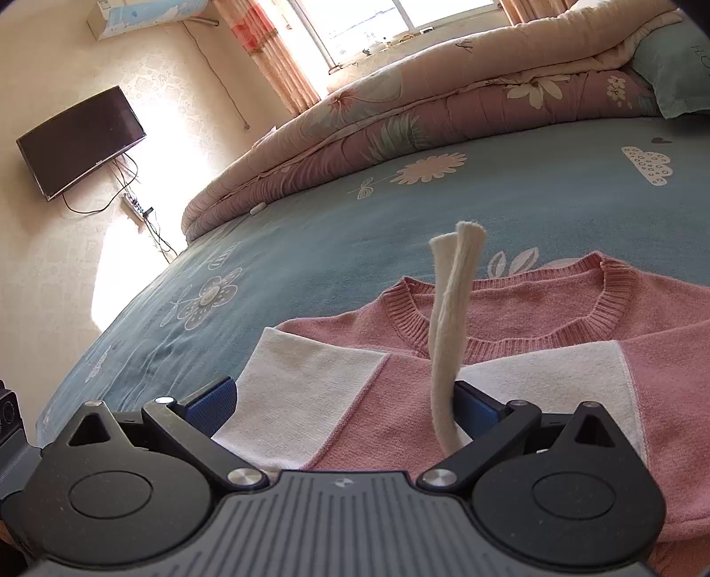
Q1. Give me the depth of pixel column 487, row 296. Give it in mm.
A1. about 256 millimeters

Q2. Give me the depth of pixel column 120, row 195. Give it in mm.
A2. about 1481 millimeters

Q3. Give me the depth of pixel column 346, row 140. Give it in mm.
A3. about 756 millimeters

